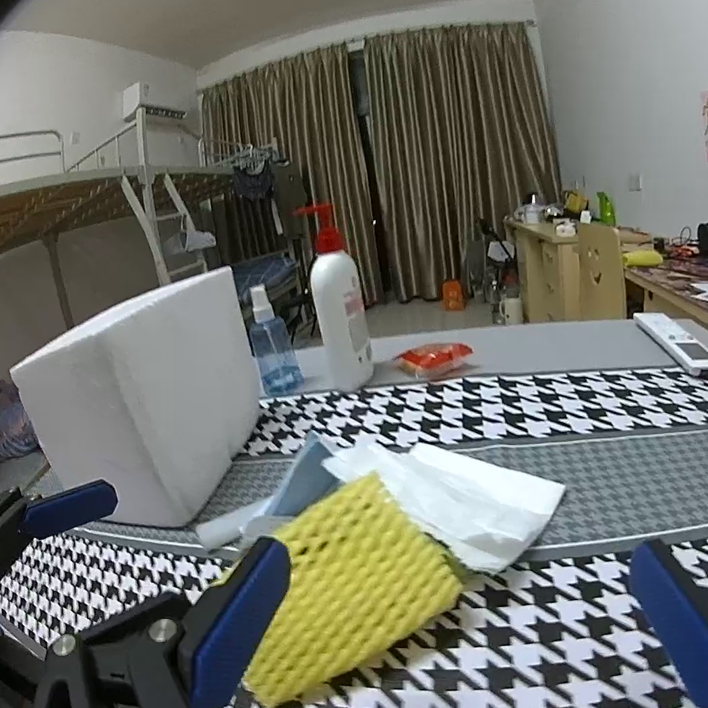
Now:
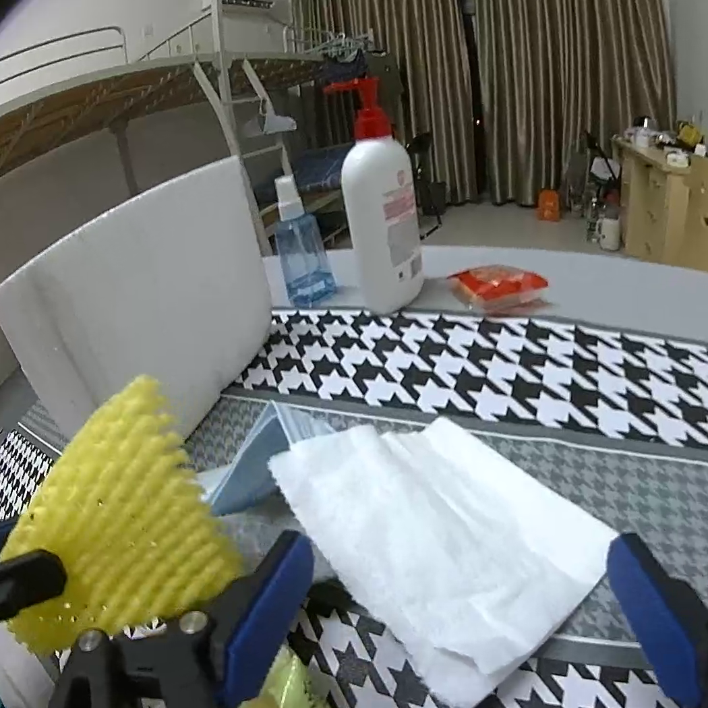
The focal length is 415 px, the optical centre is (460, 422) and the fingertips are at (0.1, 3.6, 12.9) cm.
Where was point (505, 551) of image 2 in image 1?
[487, 502]
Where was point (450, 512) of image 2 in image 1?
[446, 485]
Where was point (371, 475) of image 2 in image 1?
[393, 467]
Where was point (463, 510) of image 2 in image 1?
[453, 486]
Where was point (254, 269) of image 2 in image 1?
[246, 360]
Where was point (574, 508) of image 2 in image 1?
[526, 475]
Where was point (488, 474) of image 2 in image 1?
[461, 469]
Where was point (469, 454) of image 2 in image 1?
[445, 459]
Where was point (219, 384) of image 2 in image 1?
[230, 453]
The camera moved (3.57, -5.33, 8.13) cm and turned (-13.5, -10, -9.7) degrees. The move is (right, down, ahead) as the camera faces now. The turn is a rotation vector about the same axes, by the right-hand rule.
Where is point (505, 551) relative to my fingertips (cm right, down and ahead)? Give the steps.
Same point in image 1: (487, 502)
Lens distortion: small
Corrected for the turn = (487, 502) rotated by (13.5, 10, 9.7) degrees = (554, 414)
Disparity in y = 414 - 551 = -137 px
Pixels from centre = 414 - 422 = -8 px
Depth = (focal length * move down - pixels from centre * move ahead) / disparity = (415 * (-5.33) - (-8) * 8.13) / (-137) = (-2211.95 - (-65.04)) / (-137) = -2146.91 / (-137) = 15.7 cm
Right of the camera ~ 1.8 cm
Down from the camera ~ 5.0 cm
From the fingertips = (right, down, depth) - fingertips = (1.8, 5.0, 15.7) - (0.1, 3.6, 12.9) = (1.7, 1.4, 2.8) cm
Would closing now pinch that exact spot? no
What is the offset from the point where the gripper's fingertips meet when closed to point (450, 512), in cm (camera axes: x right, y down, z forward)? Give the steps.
Same point in image 1: (446, 485)
Lens distortion: small
Corrected for the turn = (446, 485) rotated by (13.5, 10, 9.7) degrees = (516, 390)
Disparity in y = 390 - 512 = -122 px
Pixels from centre = 390 - 422 = -32 px
Depth = (focal length * move down - pixels from centre * move ahead) / disparity = (415 * (-5.33) - (-32) * 8.13) / (-122) = (-2211.95 - (-260.16)) / (-122) = -1951.79 / (-122) = 16.0 cm
Right of the camera = (x - centre x) * depth / focal length = (450 - 460) * 16.0 / 415 = -0.4 cm
Down from the camera = (y - centre y) * depth / focal length = (512 - 422) * 16.0 / 415 = 3.5 cm
From the fingertips = (right, down, depth) - fingertips = (-0.4, 3.5, 16.0) - (0.1, 3.6, 12.9) = (-0.5, -0.1, 3.1) cm
Would closing now pinch that exact spot? no
